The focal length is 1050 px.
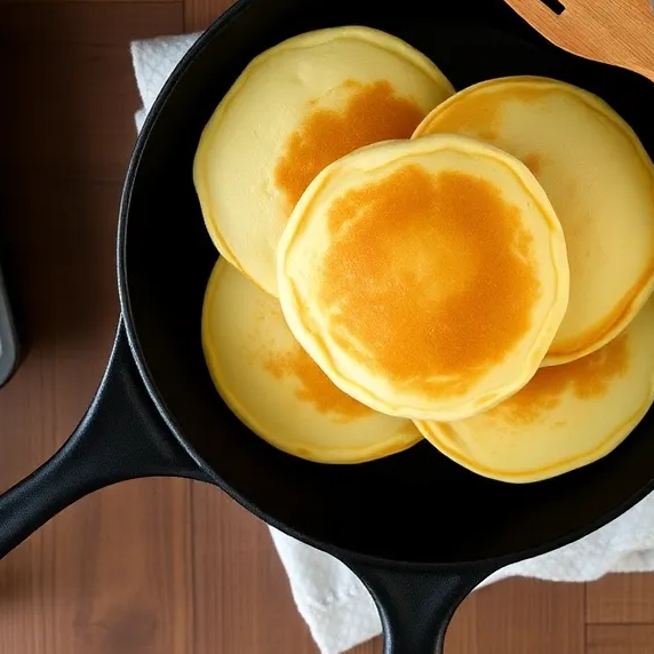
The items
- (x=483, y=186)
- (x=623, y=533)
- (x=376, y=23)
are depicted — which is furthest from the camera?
(x=623, y=533)

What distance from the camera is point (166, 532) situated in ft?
2.15

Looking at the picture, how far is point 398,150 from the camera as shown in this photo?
414 mm

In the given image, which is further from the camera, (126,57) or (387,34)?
(126,57)

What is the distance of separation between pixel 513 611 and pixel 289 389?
274 millimetres

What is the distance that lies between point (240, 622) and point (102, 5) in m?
0.39

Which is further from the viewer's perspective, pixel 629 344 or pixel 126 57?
pixel 126 57

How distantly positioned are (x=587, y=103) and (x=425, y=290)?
0.12 meters

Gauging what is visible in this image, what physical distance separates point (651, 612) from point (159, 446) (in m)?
0.38

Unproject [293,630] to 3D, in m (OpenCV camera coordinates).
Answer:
(-0.02, 0.19, 0.66)

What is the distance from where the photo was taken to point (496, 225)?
1.36ft

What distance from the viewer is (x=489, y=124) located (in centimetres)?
45

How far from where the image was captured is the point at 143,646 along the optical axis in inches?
26.1

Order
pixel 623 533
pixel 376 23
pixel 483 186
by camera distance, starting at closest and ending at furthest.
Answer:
pixel 483 186 < pixel 376 23 < pixel 623 533

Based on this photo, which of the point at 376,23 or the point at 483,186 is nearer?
the point at 483,186

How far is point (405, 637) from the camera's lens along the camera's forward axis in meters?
0.42

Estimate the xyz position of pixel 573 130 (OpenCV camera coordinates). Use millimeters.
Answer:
(107, -85, 458)

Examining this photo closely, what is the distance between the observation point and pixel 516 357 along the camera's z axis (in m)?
0.42

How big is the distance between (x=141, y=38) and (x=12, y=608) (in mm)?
360

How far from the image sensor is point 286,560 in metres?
0.62

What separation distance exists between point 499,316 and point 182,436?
134 millimetres

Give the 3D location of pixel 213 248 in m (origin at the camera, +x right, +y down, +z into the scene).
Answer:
(-0.06, -0.04, 0.51)

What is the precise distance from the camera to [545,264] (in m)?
0.42
